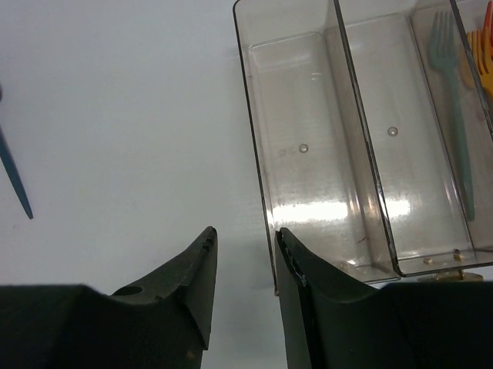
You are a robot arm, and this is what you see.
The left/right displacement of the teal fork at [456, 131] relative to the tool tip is 6.8in to the right.
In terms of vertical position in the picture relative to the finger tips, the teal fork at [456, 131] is further up.
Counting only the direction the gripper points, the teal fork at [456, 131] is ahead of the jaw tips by 4.6in.
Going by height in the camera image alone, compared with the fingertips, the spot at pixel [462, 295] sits lower.
